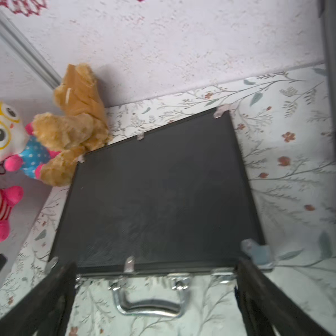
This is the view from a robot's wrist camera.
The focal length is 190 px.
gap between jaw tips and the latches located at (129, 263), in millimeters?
145
